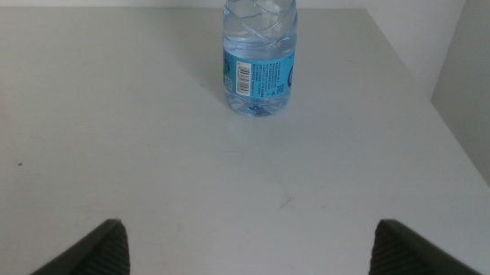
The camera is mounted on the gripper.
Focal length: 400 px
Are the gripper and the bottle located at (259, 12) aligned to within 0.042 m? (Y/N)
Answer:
N
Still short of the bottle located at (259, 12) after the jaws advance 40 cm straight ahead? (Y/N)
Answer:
N
